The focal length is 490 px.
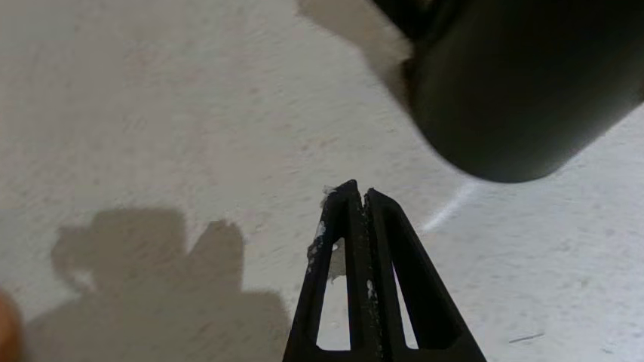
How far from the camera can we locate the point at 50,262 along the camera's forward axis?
0.298 m

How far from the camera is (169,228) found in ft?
1.019

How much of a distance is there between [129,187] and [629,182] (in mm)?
342

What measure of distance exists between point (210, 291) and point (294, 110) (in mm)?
134

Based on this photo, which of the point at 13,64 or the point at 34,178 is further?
the point at 13,64

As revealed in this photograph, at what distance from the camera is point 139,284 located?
11.73 inches

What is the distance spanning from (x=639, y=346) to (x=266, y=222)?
255mm

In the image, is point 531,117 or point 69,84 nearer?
point 531,117

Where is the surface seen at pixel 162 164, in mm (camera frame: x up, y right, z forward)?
(10, -105, 324)

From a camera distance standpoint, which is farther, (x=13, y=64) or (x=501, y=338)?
(x=13, y=64)

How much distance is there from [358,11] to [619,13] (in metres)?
0.211

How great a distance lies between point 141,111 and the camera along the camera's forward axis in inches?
13.16

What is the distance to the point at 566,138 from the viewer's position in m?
0.277

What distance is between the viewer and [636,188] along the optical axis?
0.345 meters

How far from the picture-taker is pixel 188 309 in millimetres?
296

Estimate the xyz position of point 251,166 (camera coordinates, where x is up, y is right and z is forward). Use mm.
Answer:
(10, -47, 328)

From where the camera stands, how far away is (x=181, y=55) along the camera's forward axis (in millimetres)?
350

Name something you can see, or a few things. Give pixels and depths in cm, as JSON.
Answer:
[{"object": "kettle", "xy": [535, 64], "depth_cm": 23.1}]
